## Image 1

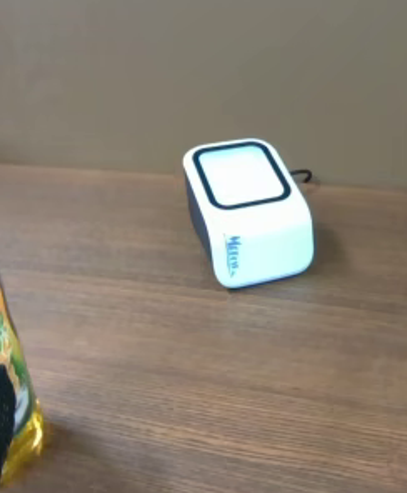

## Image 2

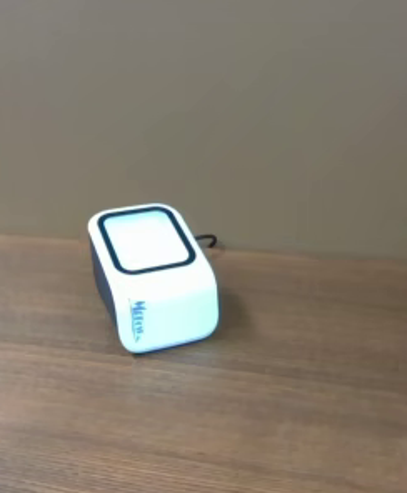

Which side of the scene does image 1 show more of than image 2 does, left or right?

left

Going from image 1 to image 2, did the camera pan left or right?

right

